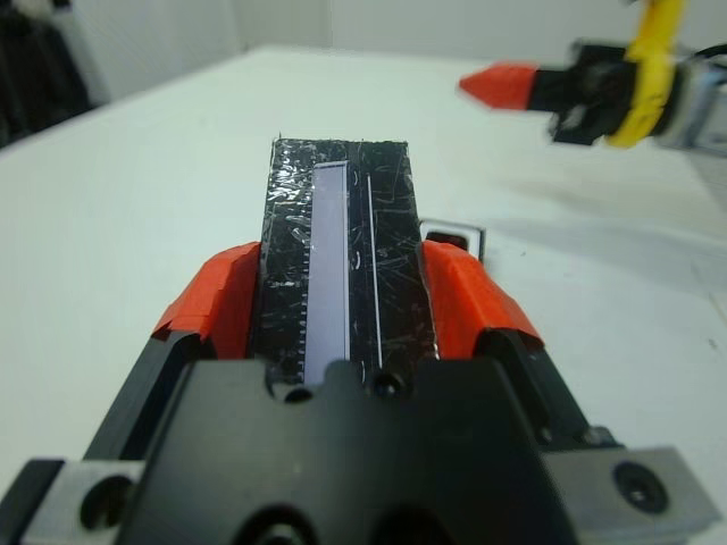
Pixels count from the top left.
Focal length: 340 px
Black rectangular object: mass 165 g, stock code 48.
distance from camera to point column 705, row 366?
Answer:
180mm
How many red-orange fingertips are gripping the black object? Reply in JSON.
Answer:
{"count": 2}
Find the depth of the point at pixel column 341, row 261.
Answer:
115mm
How far is point column 50, row 432 located from the point at pixel column 341, row 261?
Answer:
179mm
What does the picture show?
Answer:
A gripper with red-orange fingertips holds a black rectangular object with a pale stripe above a white surface.
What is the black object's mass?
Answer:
165 g
Roughly how far is point column 90, row 268 from point column 705, row 366 in the actual scene?
Answer:
408mm
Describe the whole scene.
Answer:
In the foreground, a dark gripper holds a shiny black rectangular object between two red-orange fingertips. Behind it is a white surface with a small dark and silvery item on it. At the upper right, a blurry device with a red tip and a yellow band reaches in.
